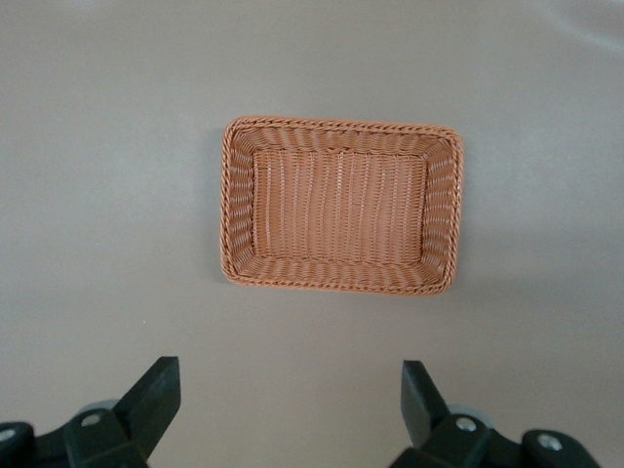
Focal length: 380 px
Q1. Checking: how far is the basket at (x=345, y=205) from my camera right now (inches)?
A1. 23.6 in

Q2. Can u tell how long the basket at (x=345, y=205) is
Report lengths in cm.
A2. 34.2 cm

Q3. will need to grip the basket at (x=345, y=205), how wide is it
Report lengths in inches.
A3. 9.5 in

